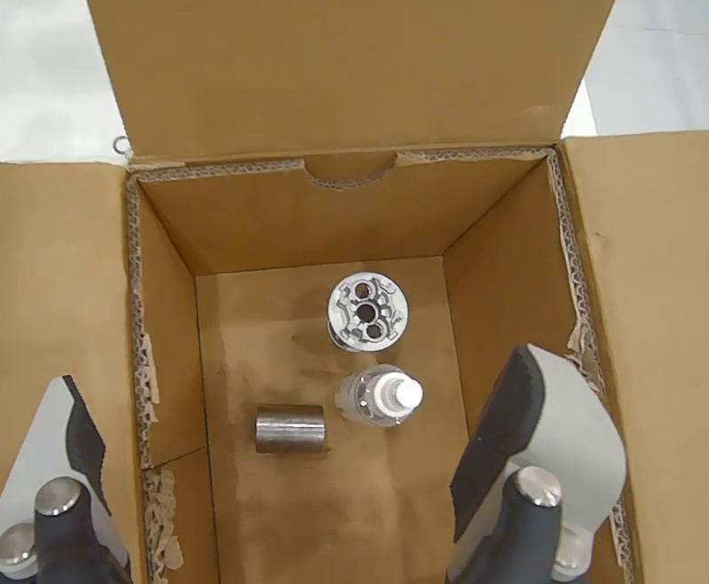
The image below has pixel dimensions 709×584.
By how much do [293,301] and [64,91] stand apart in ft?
0.986

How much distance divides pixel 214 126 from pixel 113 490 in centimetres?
17.2

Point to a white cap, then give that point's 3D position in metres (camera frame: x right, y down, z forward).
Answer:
(380, 397), at (0.013, 0.061, 0.233)

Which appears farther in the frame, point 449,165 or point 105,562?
point 449,165

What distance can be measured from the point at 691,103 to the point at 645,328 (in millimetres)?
1544

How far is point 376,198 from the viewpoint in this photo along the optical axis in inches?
10.86

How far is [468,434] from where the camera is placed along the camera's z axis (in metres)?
0.353

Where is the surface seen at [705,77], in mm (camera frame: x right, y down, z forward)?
(1085, -664, 1411)

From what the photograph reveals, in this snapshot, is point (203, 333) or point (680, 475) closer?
point (680, 475)

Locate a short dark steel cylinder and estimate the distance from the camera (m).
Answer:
(290, 432), 0.299 m

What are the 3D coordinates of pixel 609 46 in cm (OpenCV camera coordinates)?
(76.3, -73.1, 137.5)

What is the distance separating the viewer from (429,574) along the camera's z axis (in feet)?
1.046

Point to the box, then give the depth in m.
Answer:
[355,0], 0.177 m

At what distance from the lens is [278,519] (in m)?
0.311

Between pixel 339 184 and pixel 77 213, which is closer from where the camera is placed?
pixel 77 213

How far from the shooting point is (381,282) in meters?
0.318

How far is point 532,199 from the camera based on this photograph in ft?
0.875

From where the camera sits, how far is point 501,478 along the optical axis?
0.077m

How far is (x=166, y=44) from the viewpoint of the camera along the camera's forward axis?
17.1cm

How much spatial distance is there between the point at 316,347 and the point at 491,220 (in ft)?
0.542
